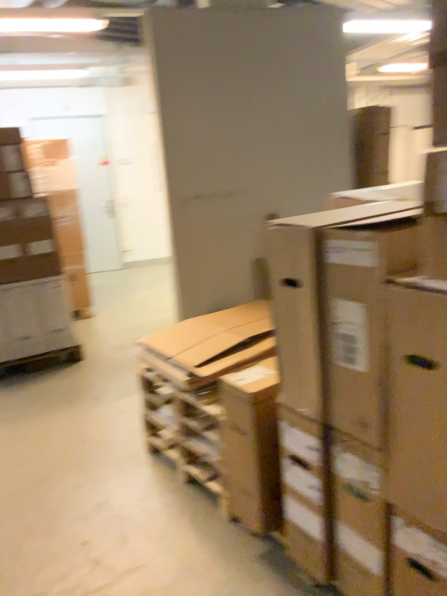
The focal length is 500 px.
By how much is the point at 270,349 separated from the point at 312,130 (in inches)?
71.2

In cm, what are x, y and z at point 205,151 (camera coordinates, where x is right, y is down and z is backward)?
(-12, -94, -334)

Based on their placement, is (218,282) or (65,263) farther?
(65,263)

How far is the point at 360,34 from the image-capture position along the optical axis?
338 centimetres

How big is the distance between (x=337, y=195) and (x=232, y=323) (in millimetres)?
1096

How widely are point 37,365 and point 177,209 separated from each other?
5.98 feet

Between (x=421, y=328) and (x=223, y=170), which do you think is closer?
(x=421, y=328)

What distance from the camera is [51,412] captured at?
3.31 m

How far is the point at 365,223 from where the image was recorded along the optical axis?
1379 millimetres

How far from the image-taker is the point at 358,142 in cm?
355

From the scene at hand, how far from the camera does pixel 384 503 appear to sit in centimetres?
146

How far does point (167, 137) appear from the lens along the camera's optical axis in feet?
10.6

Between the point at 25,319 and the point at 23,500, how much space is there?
1.78 meters

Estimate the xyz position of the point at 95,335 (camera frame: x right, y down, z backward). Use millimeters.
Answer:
(-1190, 410, -4641)

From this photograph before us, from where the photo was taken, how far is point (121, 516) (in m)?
2.28

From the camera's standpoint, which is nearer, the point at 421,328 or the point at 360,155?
the point at 421,328

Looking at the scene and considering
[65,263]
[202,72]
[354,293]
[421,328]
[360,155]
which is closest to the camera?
[421,328]

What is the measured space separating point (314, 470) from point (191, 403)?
3.10 feet

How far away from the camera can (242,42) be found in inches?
129

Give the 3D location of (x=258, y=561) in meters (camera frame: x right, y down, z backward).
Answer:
(0.14, 1.07, -1.97)

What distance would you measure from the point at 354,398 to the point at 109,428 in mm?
1976

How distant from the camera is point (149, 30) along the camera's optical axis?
3.12m

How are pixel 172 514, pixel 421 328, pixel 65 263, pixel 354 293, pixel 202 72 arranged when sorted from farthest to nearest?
1. pixel 65 263
2. pixel 202 72
3. pixel 172 514
4. pixel 354 293
5. pixel 421 328
